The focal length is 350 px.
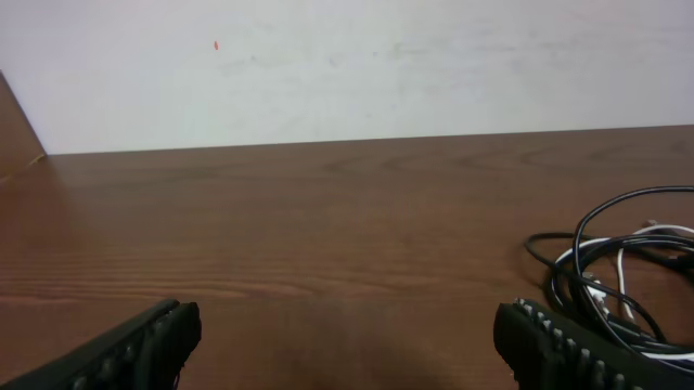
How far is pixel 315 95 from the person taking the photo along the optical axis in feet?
1.90

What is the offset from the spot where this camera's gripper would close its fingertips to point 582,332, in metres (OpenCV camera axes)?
(0.051, -0.004, -0.020)

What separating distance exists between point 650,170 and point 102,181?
2.603ft

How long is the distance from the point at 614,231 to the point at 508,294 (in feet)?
0.55

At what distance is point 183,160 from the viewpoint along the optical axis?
580 millimetres

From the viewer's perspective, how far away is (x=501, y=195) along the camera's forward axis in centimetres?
44.5

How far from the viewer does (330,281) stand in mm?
333

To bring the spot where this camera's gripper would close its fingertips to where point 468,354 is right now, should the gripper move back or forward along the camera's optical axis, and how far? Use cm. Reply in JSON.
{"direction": "forward", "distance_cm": 16.7}

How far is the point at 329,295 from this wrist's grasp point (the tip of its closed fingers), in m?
0.23

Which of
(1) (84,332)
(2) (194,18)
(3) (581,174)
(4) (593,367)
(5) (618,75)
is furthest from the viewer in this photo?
(5) (618,75)

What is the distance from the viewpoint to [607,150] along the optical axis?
540 millimetres

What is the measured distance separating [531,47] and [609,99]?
0.570 ft

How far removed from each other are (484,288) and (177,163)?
0.50m

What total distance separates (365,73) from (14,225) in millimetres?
521

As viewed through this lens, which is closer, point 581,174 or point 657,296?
point 657,296

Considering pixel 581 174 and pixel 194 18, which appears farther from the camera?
pixel 194 18

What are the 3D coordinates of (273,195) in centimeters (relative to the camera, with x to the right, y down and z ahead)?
(-10.1, 0.0, 47.1)

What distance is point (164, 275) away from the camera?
350 mm

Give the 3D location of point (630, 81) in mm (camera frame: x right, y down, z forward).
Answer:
(459, -186, 570)

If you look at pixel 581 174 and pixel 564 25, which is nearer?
pixel 581 174

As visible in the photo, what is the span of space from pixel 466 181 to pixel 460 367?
0.28m

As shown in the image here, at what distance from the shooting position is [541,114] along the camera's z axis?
1.957 ft

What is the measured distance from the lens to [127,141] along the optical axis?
0.62m

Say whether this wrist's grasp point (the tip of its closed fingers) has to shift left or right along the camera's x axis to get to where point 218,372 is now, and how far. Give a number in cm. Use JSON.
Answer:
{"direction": "left", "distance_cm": 9.7}

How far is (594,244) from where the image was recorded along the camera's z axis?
1.090ft

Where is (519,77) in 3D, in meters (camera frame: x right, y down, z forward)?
(0.275, -0.191, 0.565)

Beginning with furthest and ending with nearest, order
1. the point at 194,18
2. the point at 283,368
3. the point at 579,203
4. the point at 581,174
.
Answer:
the point at 194,18
the point at 581,174
the point at 579,203
the point at 283,368
